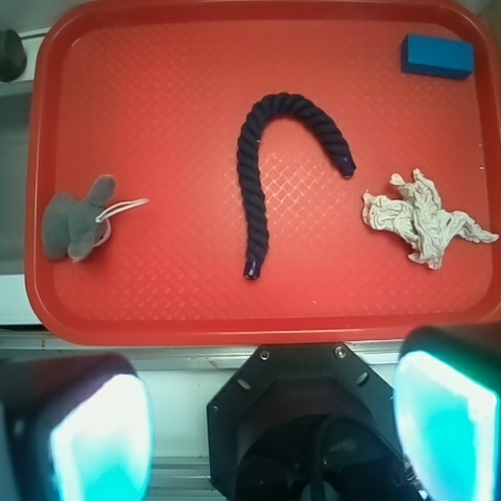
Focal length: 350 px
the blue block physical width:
3.7cm.
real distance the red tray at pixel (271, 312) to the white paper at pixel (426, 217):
14.8cm.
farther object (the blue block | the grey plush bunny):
The blue block.
